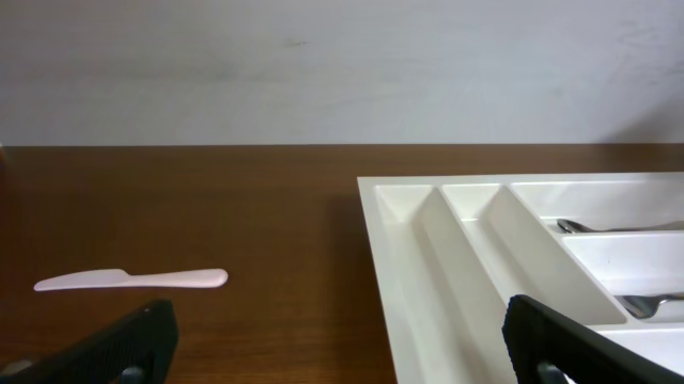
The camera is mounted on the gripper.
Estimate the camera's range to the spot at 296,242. 38.5 centimetres.
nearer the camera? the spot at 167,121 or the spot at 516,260 The spot at 516,260.
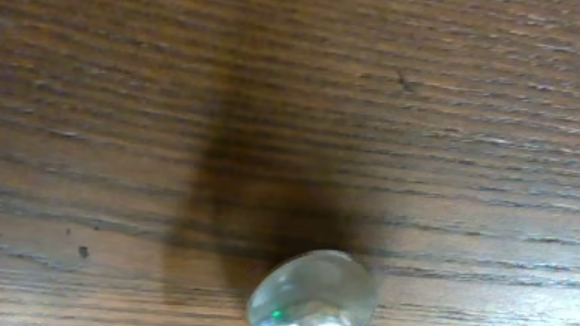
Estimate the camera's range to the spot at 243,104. 10.1 centimetres.
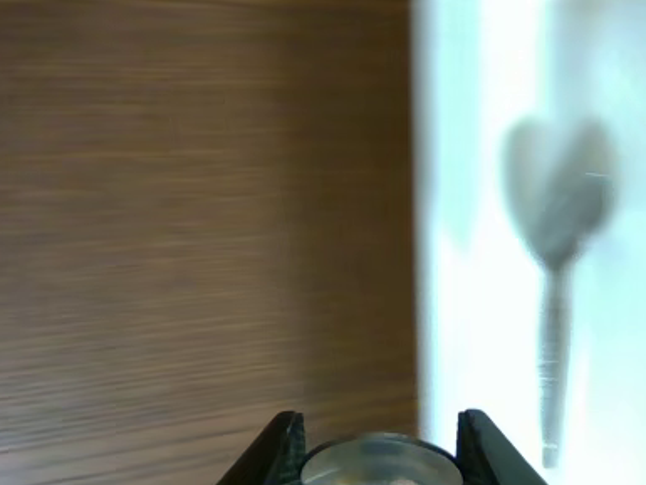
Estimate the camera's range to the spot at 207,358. 19.8 centimetres.
